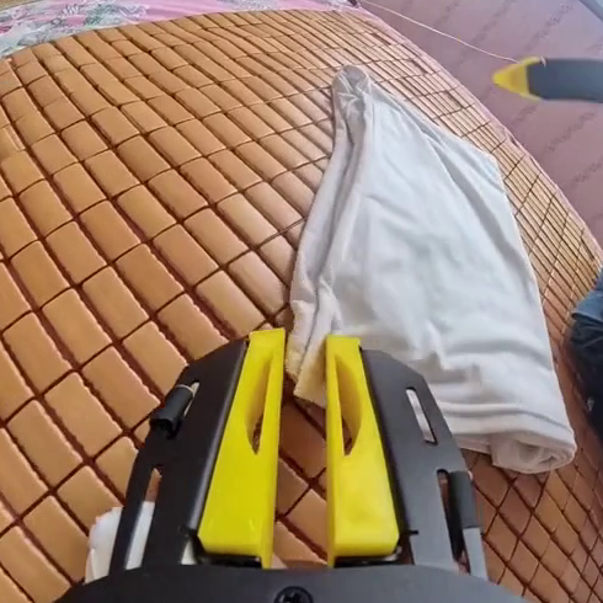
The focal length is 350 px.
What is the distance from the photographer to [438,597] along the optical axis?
0.130ft

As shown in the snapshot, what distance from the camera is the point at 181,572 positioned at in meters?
0.045

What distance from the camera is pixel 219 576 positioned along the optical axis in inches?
1.75

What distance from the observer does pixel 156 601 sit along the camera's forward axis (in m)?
0.040

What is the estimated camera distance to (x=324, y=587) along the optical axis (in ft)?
0.141
